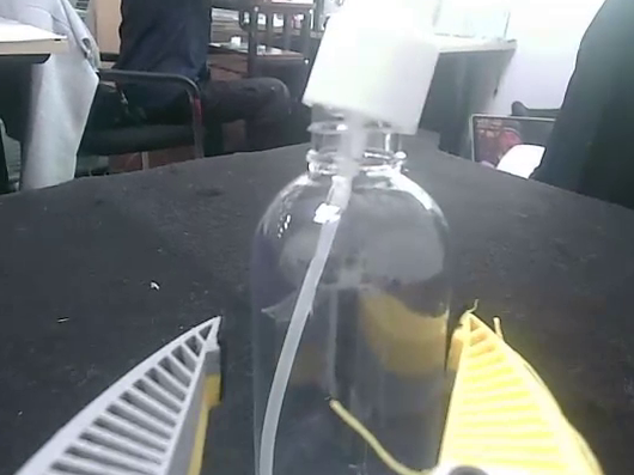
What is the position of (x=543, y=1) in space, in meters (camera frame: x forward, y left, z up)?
(2.280, -0.926, 0.965)

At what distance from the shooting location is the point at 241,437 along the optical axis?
18.3 cm

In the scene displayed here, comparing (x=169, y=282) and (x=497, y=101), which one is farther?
(x=497, y=101)

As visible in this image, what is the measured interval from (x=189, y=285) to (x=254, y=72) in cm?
200.5

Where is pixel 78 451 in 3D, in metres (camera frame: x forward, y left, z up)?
(0.081, 0.036, -0.032)

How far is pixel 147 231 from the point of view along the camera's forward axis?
31.4 cm

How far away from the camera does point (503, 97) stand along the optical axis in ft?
8.017

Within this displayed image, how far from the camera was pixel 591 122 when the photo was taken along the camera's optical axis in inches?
24.12

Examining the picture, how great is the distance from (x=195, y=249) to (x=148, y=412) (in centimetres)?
21.3

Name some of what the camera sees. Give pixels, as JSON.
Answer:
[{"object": "bottle", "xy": [349, 249]}]

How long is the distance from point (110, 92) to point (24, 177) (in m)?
0.446

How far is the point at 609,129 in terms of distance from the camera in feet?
1.950

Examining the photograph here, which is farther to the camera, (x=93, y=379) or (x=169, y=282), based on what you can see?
(x=169, y=282)

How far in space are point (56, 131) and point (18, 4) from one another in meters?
0.334

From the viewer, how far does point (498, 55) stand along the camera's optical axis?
244.1 cm

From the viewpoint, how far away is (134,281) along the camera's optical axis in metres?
0.262

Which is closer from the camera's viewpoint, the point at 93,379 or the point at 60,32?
the point at 93,379

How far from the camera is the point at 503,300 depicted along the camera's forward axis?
286 millimetres
